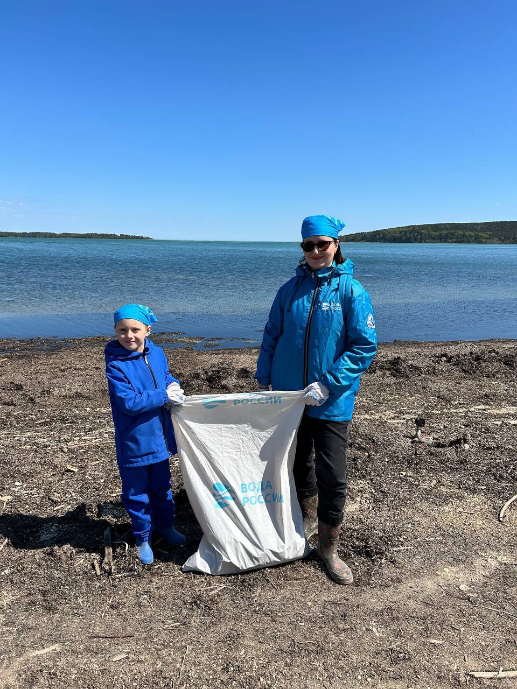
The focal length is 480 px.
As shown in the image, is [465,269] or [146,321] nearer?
[146,321]

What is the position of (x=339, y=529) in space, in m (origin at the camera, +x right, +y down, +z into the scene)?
(0.59, 1.34, 3.46)

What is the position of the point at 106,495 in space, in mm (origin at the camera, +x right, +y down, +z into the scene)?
(-1468, 1457, 4613)

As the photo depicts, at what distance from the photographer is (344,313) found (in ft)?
10.8

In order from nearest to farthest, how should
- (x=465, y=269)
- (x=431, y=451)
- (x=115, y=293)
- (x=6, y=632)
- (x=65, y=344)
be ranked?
(x=6, y=632)
(x=431, y=451)
(x=65, y=344)
(x=115, y=293)
(x=465, y=269)

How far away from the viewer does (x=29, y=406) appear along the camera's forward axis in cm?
750

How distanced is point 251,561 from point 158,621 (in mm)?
771

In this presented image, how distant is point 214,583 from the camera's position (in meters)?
3.35

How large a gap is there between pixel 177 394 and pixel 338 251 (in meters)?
1.57

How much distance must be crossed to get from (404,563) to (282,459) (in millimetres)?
1218

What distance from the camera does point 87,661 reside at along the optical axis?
8.66ft

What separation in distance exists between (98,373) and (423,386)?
6215 millimetres

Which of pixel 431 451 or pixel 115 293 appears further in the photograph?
pixel 115 293

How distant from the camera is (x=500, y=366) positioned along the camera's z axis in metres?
9.88

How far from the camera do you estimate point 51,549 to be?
3.69 metres

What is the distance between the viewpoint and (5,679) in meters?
2.52

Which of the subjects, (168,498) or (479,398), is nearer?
(168,498)

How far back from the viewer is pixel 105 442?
5.87m

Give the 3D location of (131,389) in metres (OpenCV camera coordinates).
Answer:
(-0.89, 0.32, 3.36)

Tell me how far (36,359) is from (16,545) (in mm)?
8386

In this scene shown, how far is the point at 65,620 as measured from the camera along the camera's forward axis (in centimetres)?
298

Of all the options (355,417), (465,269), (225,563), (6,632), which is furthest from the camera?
(465,269)

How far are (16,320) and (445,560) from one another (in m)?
18.3
